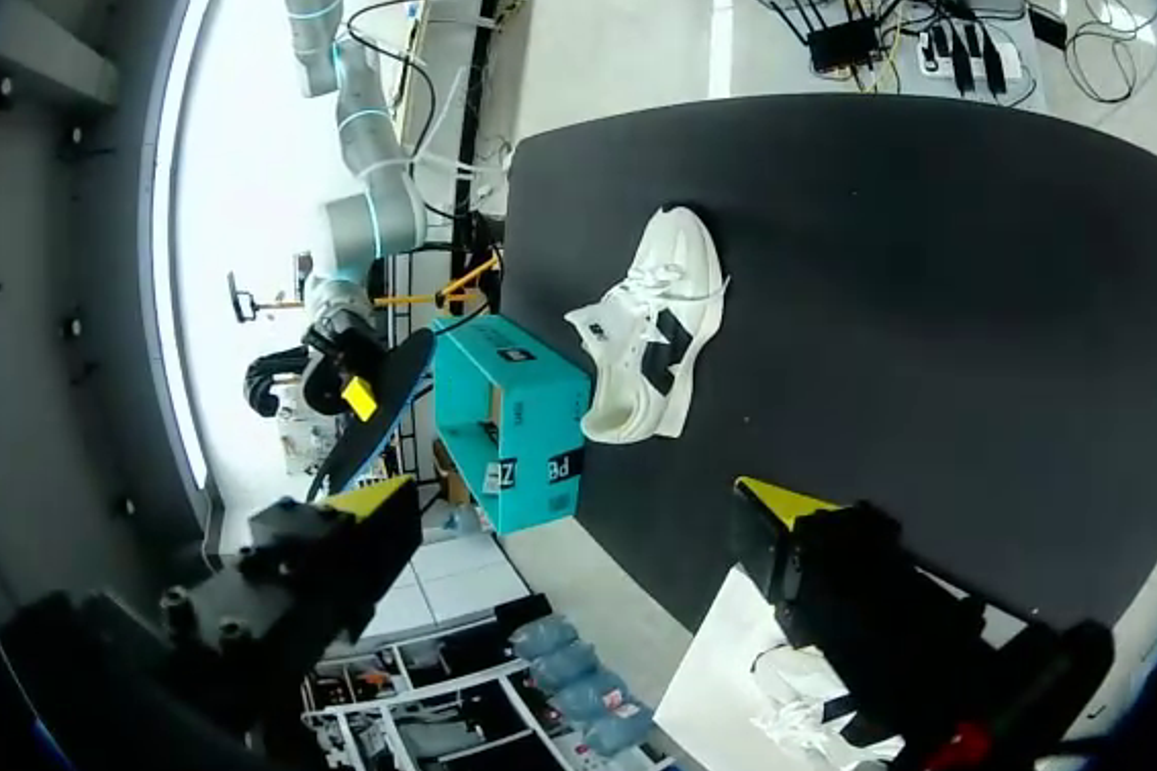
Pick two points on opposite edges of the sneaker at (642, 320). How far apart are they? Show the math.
Real size ≈ 27.7 cm
Edge pixels: (599, 440), (683, 210)
Size in pixels = √((683 − 599)² + (440 − 210)²) = 245 px
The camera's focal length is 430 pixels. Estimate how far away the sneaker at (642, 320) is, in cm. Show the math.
Distance from the camera = focal length × real size / size in pixels = 430 × 27.7 / 245 = 48.6 cm
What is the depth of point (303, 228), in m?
2.665
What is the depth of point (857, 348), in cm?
32.7
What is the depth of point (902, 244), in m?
0.280
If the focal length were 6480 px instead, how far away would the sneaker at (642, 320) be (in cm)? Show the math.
Distance from the camera = focal length × real size / size in pixels = 6480 × 27.7 / 245 = 732.6 cm
